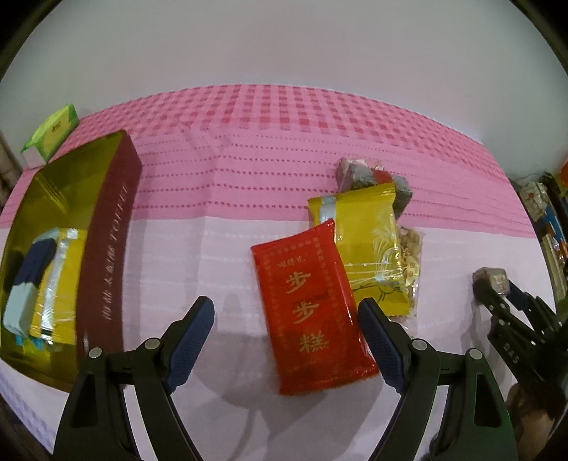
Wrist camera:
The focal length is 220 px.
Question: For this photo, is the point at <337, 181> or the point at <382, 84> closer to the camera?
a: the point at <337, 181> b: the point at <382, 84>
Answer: a

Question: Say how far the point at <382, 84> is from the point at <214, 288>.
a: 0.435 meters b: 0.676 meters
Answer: a

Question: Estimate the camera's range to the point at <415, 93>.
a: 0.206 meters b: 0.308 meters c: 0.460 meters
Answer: b

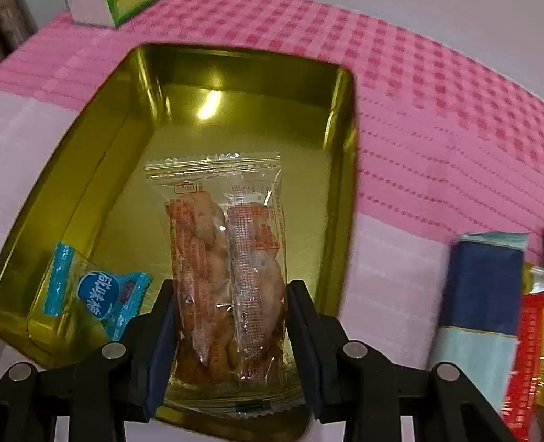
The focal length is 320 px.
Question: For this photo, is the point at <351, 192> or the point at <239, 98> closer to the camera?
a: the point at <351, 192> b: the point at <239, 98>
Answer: a

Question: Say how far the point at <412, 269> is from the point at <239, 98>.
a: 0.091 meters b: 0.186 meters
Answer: b

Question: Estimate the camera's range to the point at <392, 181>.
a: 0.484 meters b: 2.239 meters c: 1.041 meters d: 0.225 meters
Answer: d

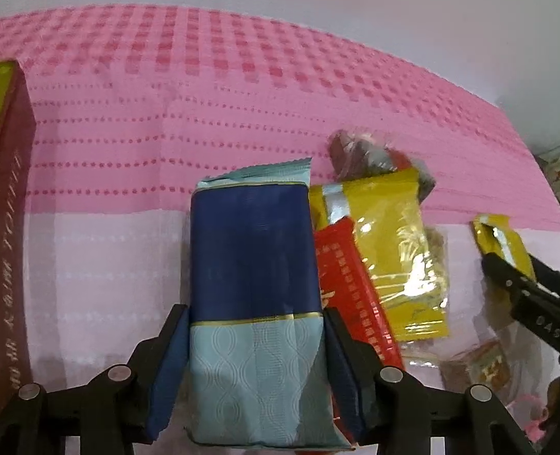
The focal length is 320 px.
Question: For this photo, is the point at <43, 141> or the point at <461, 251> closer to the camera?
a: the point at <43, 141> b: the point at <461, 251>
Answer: a

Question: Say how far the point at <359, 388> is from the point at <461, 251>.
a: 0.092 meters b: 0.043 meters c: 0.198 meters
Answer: c

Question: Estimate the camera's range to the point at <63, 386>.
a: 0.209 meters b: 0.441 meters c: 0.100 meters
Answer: c

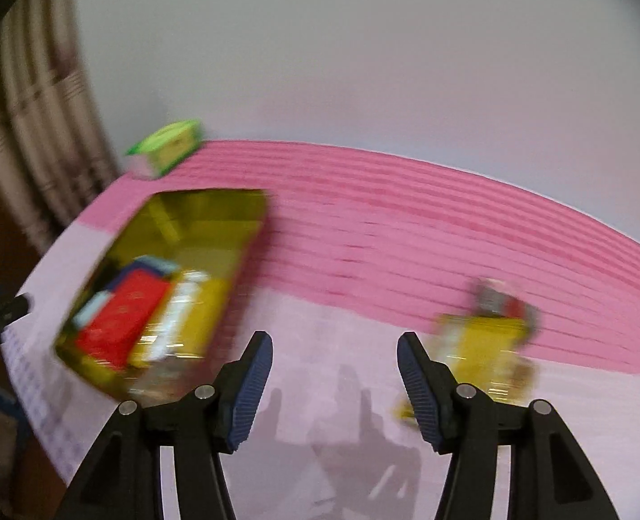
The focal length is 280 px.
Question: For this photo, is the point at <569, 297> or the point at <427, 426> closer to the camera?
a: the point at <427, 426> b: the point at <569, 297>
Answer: a

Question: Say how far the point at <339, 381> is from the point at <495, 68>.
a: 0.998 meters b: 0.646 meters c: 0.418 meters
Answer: c

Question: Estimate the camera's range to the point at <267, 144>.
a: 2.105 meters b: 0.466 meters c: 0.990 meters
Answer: b

